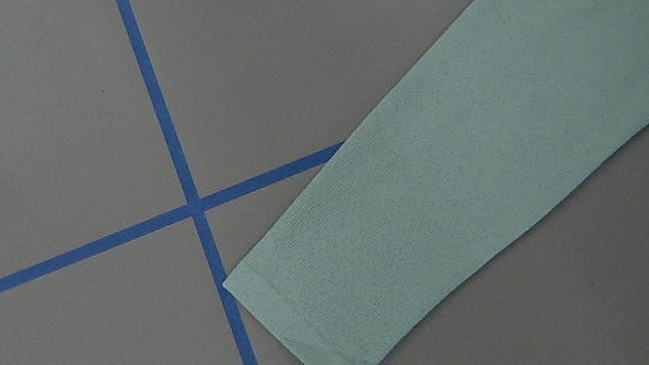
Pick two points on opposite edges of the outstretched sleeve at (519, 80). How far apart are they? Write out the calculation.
True size ~ 14.8 cm
Opposite edges: (455, 23), (606, 157)
Size in pixels = sqrt((606 - 455)**2 + (157 - 23)**2) = 202 px
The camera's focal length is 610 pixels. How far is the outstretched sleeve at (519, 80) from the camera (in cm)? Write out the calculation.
Distance from the camera = focal length * true size / size in pixels = 610 * 14.8 / 202 = 44.7 cm
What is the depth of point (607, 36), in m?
0.462
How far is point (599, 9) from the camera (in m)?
0.466
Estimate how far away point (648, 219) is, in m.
0.440
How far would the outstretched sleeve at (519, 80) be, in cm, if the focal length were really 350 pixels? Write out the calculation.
Distance from the camera = focal length * true size / size in pixels = 350 * 14.8 / 202 = 25.6 cm
